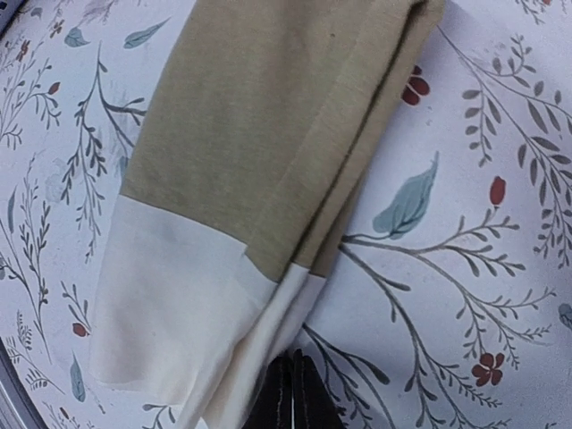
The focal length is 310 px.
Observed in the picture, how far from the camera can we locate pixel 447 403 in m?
0.083

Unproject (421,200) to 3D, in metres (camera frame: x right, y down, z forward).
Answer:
(0.042, -0.004, 0.090)

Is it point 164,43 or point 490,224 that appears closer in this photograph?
point 490,224

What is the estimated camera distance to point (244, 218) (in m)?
0.092

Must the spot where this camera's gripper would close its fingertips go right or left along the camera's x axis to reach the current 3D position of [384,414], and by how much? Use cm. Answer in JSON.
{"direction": "right", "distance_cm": 3.3}

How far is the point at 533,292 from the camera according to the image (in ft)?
0.261

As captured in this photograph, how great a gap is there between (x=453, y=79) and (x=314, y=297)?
88 mm

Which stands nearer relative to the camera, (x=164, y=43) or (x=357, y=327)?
(x=357, y=327)

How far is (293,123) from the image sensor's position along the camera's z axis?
0.302ft

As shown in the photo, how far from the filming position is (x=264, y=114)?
9.3cm

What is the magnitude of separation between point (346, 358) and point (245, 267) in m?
0.045

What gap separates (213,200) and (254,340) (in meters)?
0.045

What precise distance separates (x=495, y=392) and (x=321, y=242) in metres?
0.087

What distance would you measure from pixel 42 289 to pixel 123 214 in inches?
3.49

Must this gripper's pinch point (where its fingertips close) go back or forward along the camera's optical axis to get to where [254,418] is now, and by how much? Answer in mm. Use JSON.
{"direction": "back", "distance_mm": 34}

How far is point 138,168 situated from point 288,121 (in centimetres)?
5.4

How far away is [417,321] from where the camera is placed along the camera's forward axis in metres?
0.088

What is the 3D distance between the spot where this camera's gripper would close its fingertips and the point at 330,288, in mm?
31

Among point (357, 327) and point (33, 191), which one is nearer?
point (357, 327)

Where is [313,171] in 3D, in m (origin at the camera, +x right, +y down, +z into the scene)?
(0.007, -0.012, 0.087)

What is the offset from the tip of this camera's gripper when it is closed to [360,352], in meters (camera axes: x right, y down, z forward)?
(0.023, -0.006, -0.002)

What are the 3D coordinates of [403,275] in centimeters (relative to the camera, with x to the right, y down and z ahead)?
(3.6, 2.0, 9.0)

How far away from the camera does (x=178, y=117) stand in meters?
0.098

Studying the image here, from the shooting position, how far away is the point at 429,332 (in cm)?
8.7

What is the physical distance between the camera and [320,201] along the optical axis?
87mm
